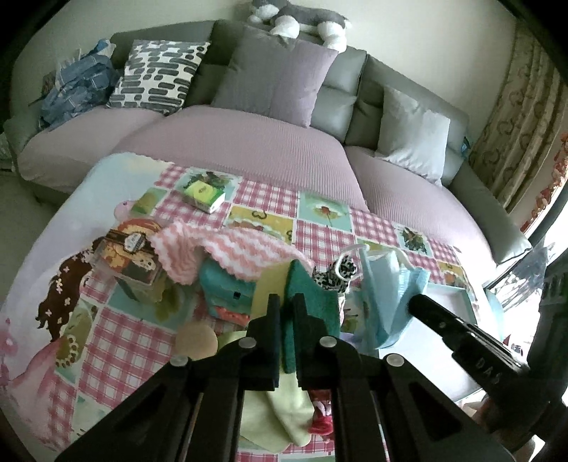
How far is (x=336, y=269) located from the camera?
0.861ft

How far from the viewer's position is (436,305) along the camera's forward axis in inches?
5.34

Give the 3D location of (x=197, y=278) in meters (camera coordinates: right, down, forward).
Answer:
(-0.090, 0.035, 0.215)

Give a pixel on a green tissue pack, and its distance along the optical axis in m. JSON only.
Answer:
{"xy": [204, 192], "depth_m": 0.355}

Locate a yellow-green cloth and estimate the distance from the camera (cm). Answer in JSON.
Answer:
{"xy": [284, 416], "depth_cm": 17.3}

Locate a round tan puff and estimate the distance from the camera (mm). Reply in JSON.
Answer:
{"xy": [197, 343], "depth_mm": 210}

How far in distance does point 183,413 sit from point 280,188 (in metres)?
0.45

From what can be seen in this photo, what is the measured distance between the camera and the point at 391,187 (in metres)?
0.66

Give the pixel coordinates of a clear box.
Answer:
(131,259)

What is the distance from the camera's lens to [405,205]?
1.977ft

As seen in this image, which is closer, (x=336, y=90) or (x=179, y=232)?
(x=179, y=232)

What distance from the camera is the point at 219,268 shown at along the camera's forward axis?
0.20 meters

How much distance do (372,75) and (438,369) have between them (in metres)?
1.21

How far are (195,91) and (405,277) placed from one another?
1.09m

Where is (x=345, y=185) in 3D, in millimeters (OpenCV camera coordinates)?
(177, -167, 581)

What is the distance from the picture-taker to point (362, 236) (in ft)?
1.41

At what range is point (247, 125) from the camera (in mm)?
663

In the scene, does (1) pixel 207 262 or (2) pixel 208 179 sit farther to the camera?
(2) pixel 208 179

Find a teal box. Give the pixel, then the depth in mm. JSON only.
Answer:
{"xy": [227, 295], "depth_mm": 190}

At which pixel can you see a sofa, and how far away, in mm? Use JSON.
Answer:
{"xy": [249, 149], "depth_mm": 559}

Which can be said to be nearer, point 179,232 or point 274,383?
point 274,383

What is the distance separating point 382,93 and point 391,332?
1.12 m

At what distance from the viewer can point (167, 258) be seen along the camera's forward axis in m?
0.21
